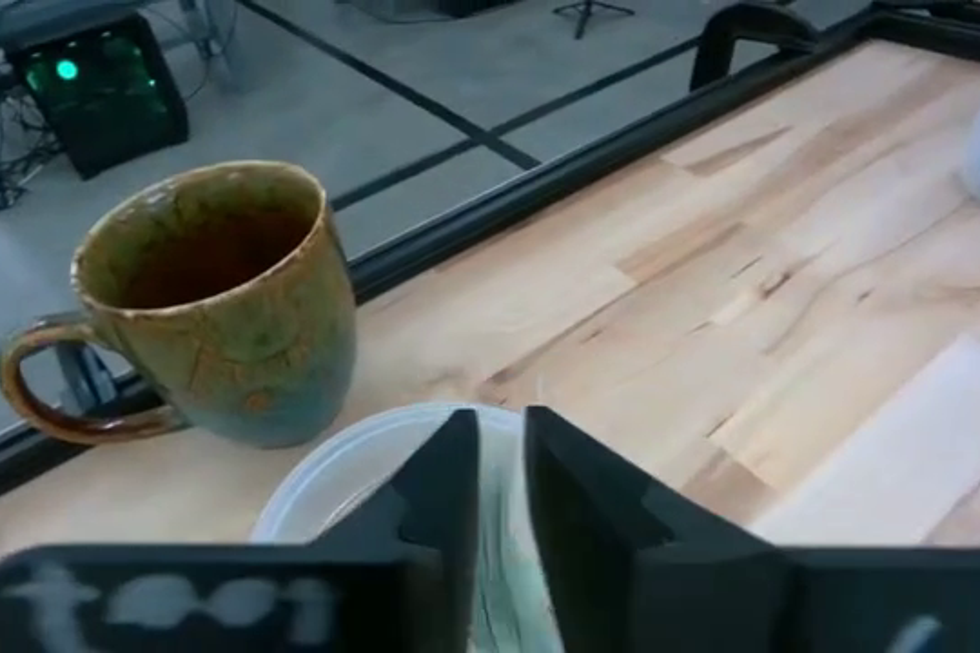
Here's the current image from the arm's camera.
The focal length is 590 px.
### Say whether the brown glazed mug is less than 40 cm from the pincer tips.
Yes

